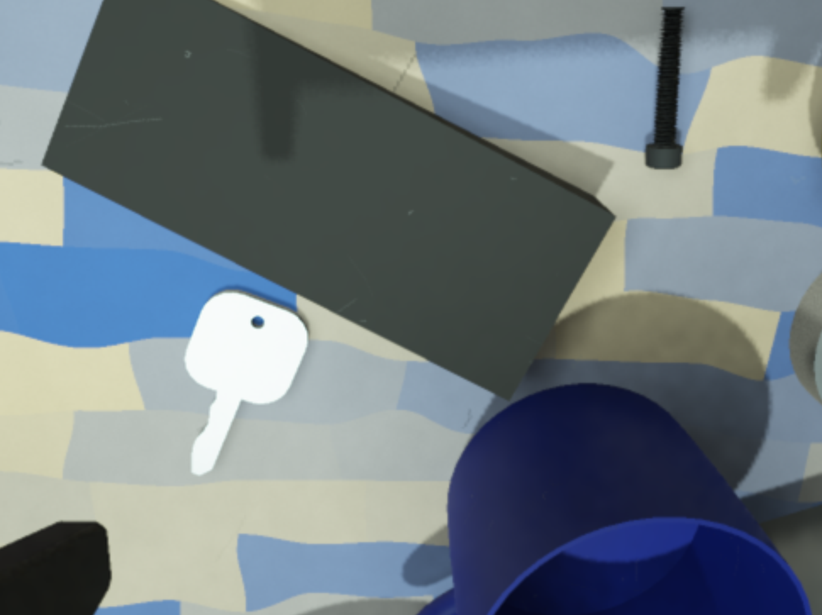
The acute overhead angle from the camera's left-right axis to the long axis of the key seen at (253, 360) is 66 deg.
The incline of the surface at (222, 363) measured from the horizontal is 0 deg.
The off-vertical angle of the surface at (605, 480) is 0 deg.
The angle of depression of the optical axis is 69 deg.
